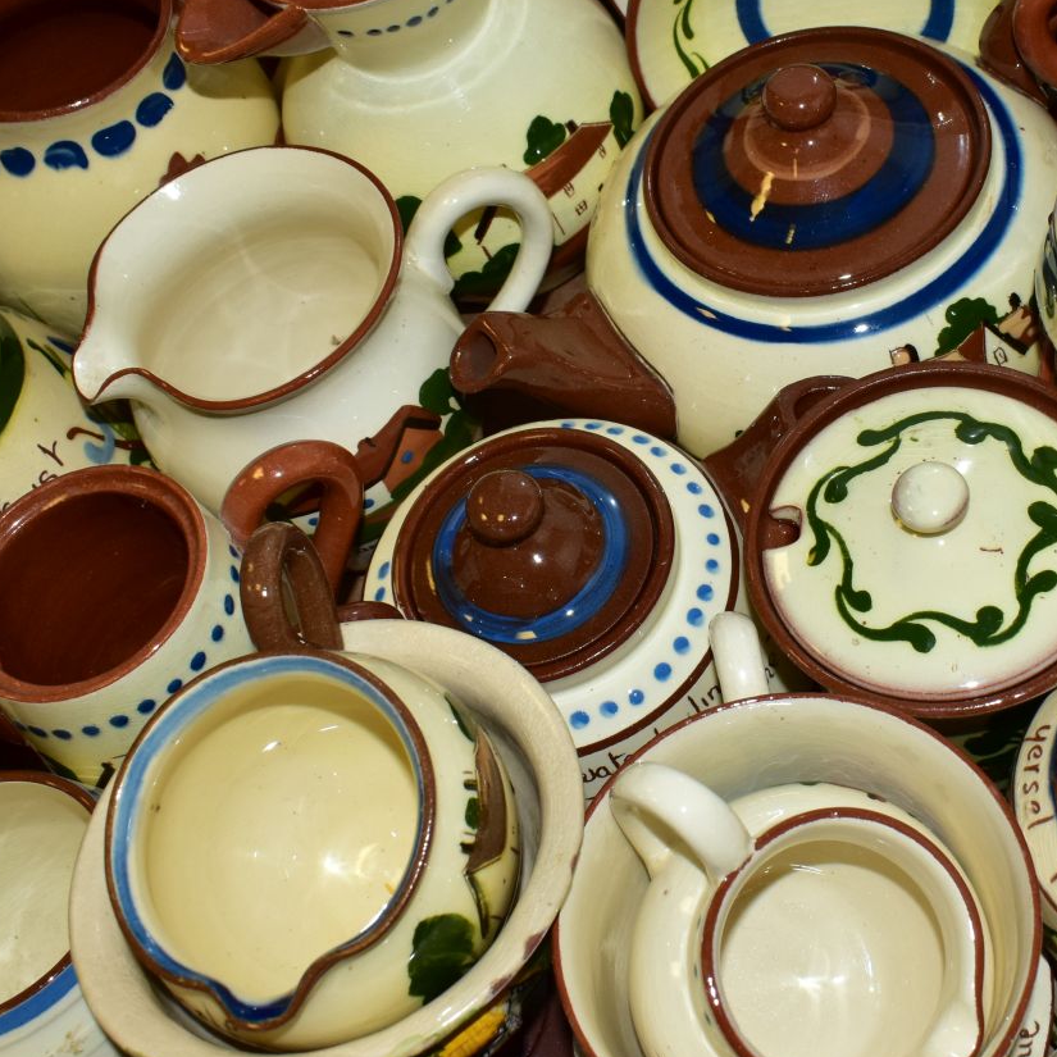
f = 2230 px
The estimated width of the brown teapot lid located at <818, 160> is 98 millimetres.
The estimated distance from the brown teapot lid located at <818, 160> to the torquay motto ware pottery located at <792, 240> is 23 millimetres.
Comparing the cream ceramic bowl located at <445, 1011> and the torquay motto ware pottery located at <792, 240>, the smaller distance from the camera belongs to the cream ceramic bowl.
The camera sees the brown teapot lid located at <818, 160> at a depth of 625 millimetres.
